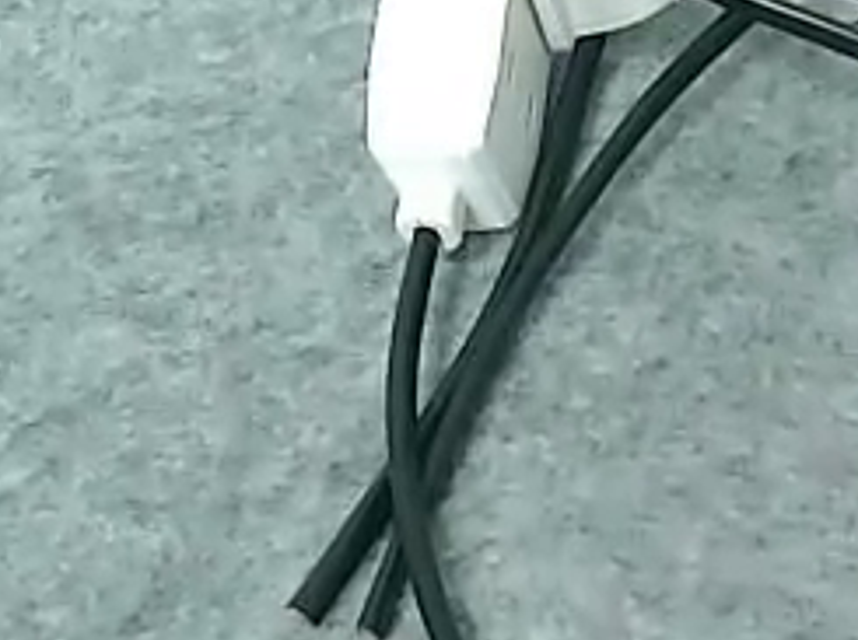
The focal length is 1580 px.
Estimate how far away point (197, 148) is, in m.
0.277
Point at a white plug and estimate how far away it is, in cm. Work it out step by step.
Position in the image: (457, 50)
Edges: (369, 59), (547, 70)
Size in the image = sqrt((547 - 369)**2 + (70 - 59)**2) = 178 px
Actual size ~ 2.9 cm
Distance = focal length * actual size / size in the image = 1580 * 2.9 / 178 = 25.7 cm
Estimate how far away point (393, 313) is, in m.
0.240
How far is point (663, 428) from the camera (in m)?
0.232
